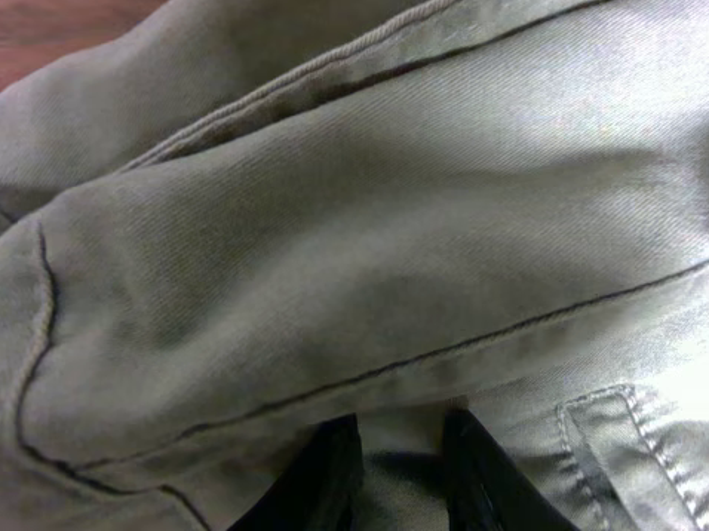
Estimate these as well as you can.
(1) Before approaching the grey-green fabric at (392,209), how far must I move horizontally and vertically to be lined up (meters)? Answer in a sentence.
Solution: The end effector points straight at the grey-green fabric after shifting 0.001 m to the left and 0.043 m up.
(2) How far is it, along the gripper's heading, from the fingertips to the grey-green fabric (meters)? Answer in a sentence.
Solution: For the fingertips to be even with the grey-green fabric, the arm must advance 0.012 m.
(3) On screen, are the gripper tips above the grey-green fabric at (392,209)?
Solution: No.
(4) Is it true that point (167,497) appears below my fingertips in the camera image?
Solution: Yes.
